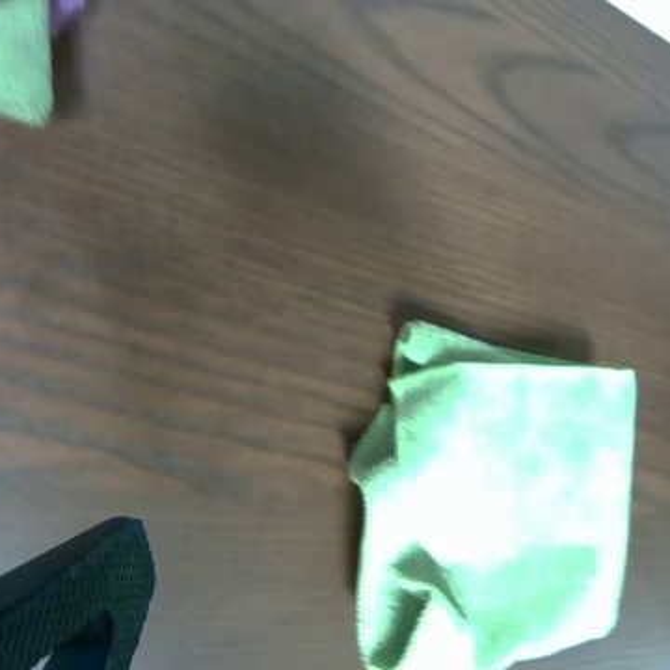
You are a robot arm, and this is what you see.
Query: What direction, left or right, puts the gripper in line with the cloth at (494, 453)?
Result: right
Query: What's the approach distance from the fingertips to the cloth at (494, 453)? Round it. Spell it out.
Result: fifteen centimetres
